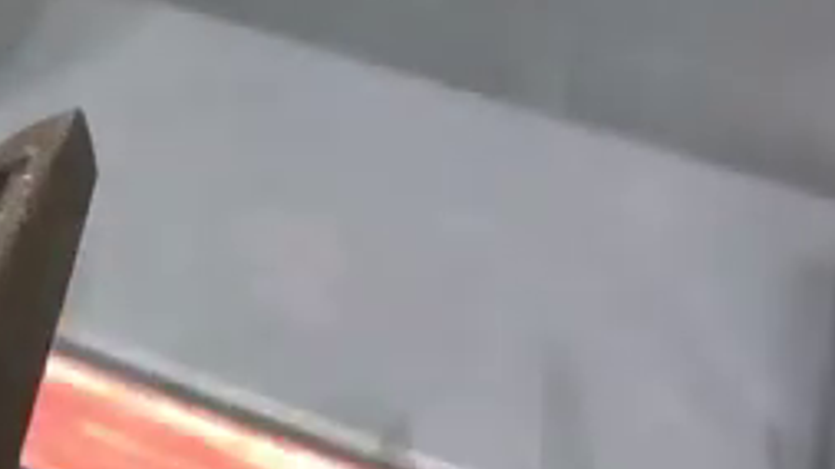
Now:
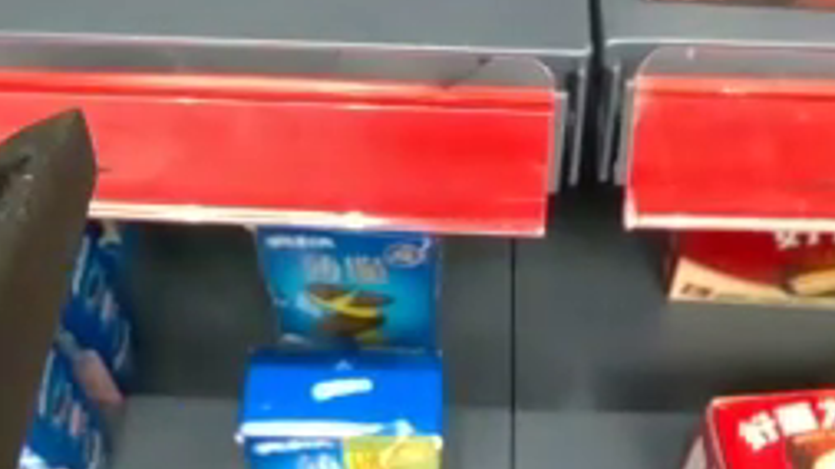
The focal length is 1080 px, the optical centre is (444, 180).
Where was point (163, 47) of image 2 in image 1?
[402, 462]
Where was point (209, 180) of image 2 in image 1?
out of view
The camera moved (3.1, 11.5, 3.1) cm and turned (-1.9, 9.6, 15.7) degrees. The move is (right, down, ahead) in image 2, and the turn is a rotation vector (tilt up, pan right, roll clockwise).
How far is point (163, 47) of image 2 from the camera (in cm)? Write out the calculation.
Same point in image 1: (402, 462)
Lens distortion: small
Without the rotation = (402, 462) rotated by (1.9, -9.6, -15.7) degrees = (296, 454)
Shift in y = 454 − 47 = 407 px
Pixels from centre = 454 − 180 = 274 px
Depth = (focal length × move down − pixels from centre × move ahead) / shift = (1080 × 11.5 − 274 × 3.1) / 407 = (12420 − 849.4) / 407 = 11570.6 / 407 = 28.4 cm
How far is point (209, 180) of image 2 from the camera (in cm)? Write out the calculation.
Same point in image 1: out of view, so can't triangulate
Depth by eye ≈ 29.2 cm
